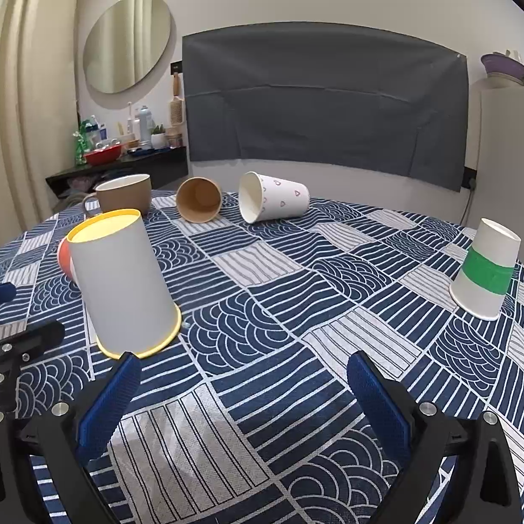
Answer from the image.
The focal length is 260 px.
Measured from the camera, the brown cup at [129, 191] is 0.37 m away.
The maximum extent of the white heart-print cup at [266, 197] is roughly 0.11 m.
Weighing the yellow-rimmed white cup at [134, 314] against the white heart-print cup at [266, 197] for camera distance, the nearer is the yellow-rimmed white cup.
The white heart-print cup at [266, 197] is roughly 0.06 m across.
